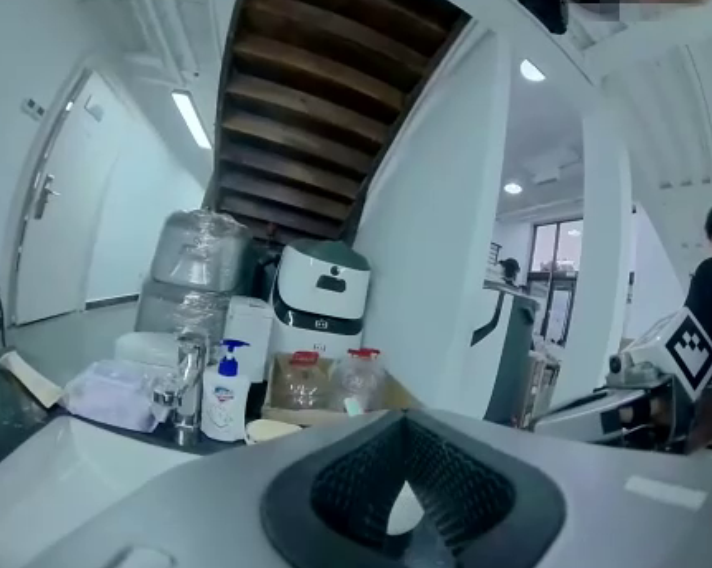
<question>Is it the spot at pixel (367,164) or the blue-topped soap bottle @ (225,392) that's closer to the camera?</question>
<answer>The blue-topped soap bottle @ (225,392)</answer>
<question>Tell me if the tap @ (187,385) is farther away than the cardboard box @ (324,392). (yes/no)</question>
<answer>No</answer>
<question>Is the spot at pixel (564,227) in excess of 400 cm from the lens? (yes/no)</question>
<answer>Yes</answer>
